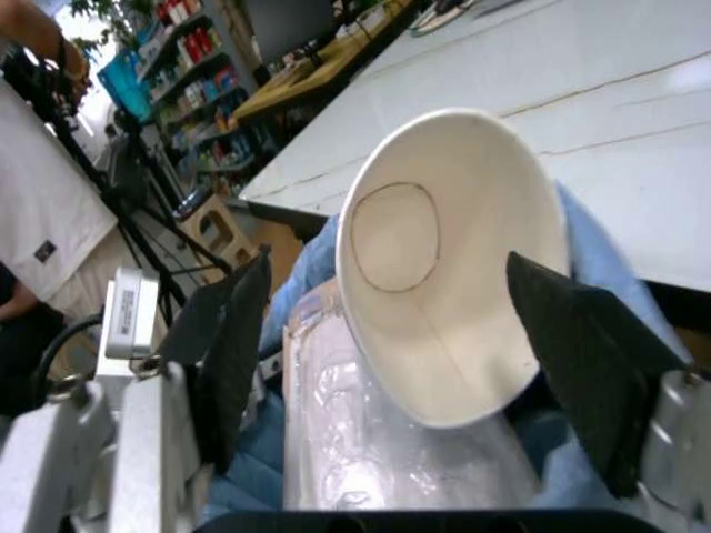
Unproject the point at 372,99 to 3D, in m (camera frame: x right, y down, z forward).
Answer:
(0.043, -0.275, 0.774)

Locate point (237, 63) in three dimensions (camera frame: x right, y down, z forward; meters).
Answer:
(-0.890, -1.183, 2.734)

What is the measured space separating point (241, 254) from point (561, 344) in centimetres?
254.9

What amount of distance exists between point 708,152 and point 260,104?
186.5 cm

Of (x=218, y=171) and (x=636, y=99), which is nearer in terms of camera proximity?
(x=636, y=99)

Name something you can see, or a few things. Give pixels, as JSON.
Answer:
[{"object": "cup", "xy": [444, 268]}]

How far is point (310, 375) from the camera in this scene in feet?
0.69

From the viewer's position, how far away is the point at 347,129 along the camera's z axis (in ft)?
2.39

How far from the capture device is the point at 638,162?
11.18 inches

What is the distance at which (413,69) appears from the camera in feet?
2.50

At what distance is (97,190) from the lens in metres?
1.04

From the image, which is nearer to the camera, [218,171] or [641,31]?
[641,31]

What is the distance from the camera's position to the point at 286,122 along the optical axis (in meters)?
2.53

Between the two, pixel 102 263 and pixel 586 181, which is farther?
pixel 102 263

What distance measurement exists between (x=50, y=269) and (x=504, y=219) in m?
1.20

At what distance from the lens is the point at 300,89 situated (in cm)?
158.0

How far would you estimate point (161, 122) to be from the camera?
418.0 cm

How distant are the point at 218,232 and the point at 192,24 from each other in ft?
4.03
